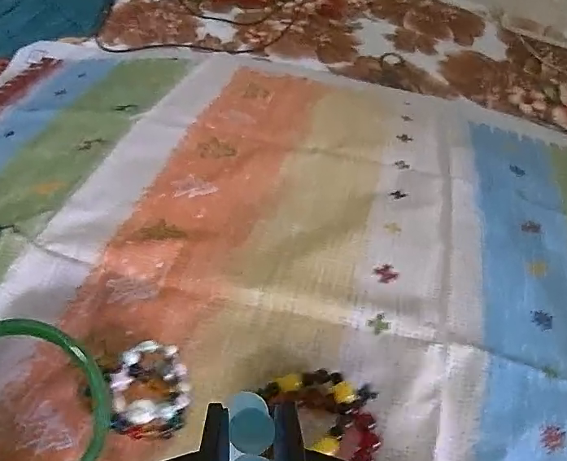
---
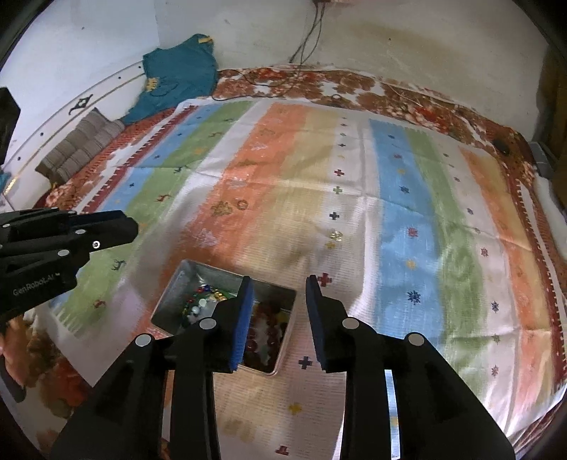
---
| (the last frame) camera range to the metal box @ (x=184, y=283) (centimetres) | 24.3 |
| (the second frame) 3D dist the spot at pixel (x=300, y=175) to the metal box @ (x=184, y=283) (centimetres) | 28.6 |
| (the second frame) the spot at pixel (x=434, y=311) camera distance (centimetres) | 24.5 |
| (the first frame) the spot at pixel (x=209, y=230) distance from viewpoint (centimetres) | 43.2 |
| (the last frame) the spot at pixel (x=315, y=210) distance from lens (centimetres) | 36.2 |
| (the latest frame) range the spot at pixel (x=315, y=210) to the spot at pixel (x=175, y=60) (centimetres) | 109.3 |
